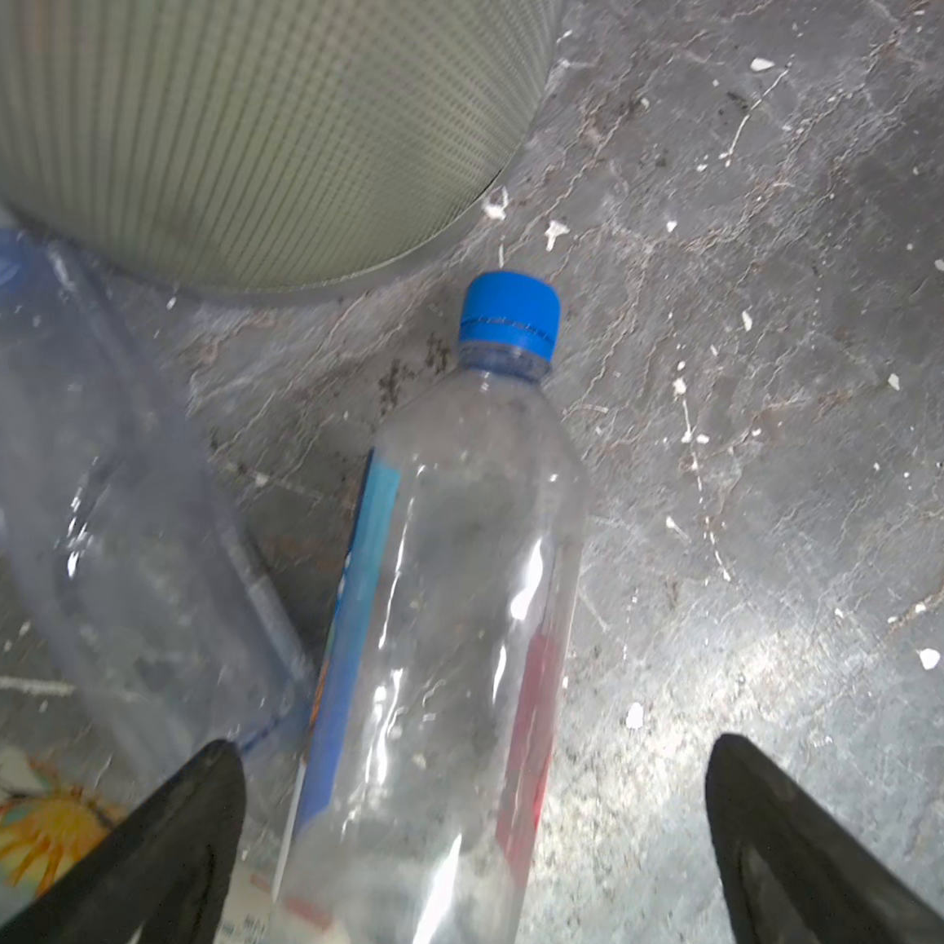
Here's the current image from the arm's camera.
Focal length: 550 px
**Question:** From the jaws, how far left or right is the blue-capped bottle?
**Answer:** 0.4 cm to the left

**Question:** how far do the fingers have to go forward to get to the blue-capped bottle
[A] 4.7 cm [B] 2.8 cm
**Answer:** [A]

